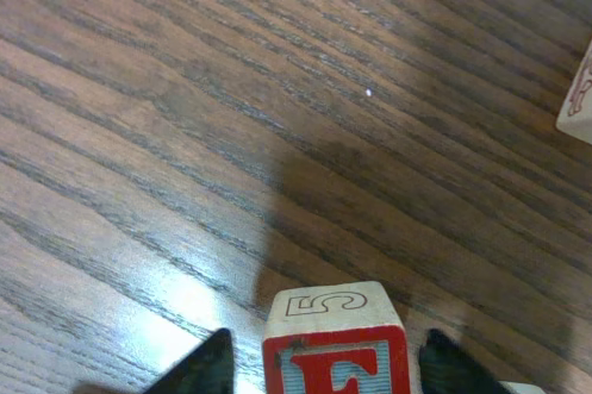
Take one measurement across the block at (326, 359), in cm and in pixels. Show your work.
Physical span ~ 2.9 cm
Opposite edges: (265, 364), (406, 353)
Apparent span = sqrt((406 - 265)**2 + (364 - 353)**2) = 141 px
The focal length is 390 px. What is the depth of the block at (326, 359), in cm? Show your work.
Depth = focal length * physical span / apparent span = 390 * 2.9 / 141 = 8.0 cm
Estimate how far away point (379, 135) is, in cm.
10.3
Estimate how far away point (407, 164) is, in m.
0.10
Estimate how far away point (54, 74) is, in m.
0.10
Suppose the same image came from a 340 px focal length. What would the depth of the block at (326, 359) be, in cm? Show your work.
Depth = focal length * physical span / apparent span = 340 * 2.9 / 141 = 7.0 cm
